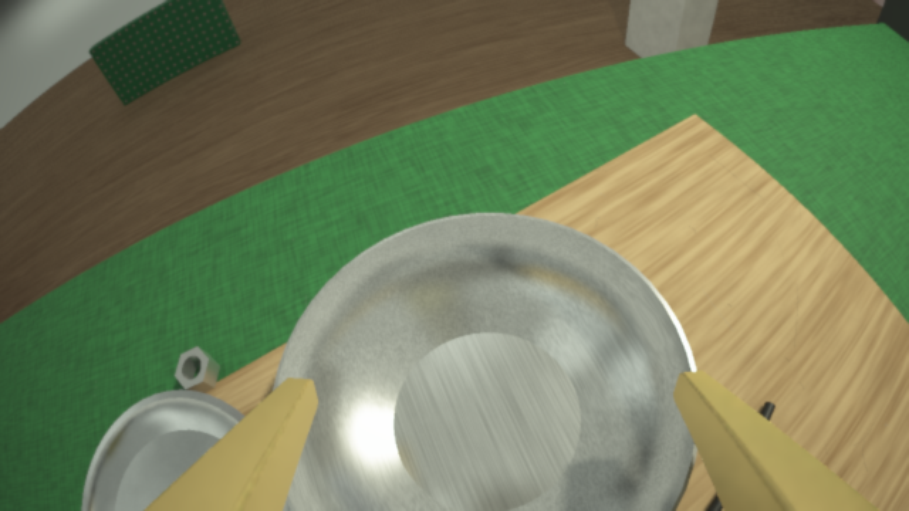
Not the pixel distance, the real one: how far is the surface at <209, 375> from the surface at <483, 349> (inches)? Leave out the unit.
5.0
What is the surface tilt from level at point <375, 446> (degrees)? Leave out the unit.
27
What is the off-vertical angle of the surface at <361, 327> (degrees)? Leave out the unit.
47
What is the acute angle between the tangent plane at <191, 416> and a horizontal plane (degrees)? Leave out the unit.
27
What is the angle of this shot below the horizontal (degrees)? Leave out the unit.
56
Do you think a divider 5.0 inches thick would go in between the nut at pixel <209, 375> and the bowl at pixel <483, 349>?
Nope.
